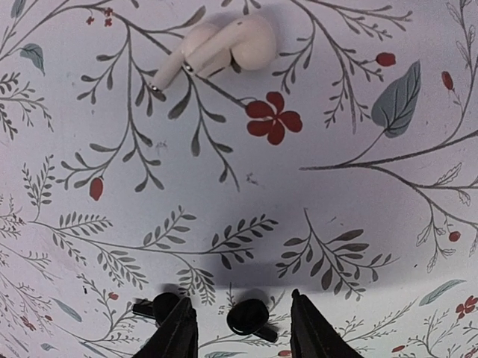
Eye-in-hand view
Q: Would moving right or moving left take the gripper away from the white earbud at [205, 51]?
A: Right
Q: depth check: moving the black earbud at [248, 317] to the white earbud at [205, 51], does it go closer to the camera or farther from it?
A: Closer
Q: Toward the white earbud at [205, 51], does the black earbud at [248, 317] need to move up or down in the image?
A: Up
